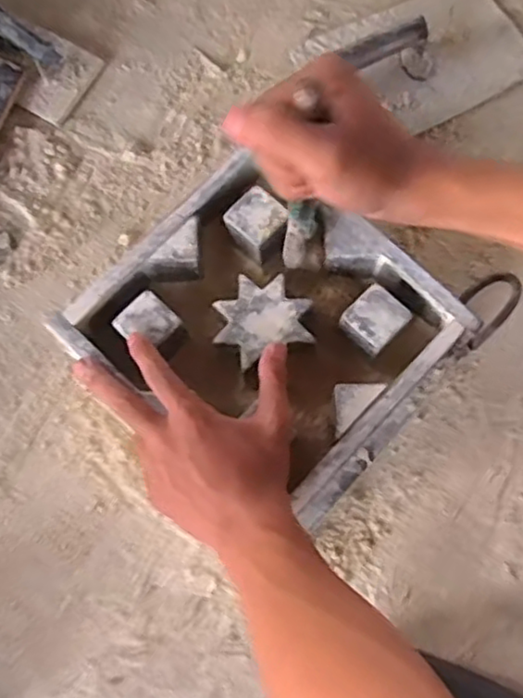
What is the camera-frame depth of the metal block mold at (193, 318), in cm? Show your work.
Edge pixels: (145, 235), (394, 436)
Actual span across the line of sight ≈ 25.0 cm
Span in pixels = √((394 - 145)² + (436 - 235)²) = 320 px
Focal length ≈ 680 px
Depth = focal length × actual span / span in pixels = 680 × 25.0 / 320 = 53.1 cm
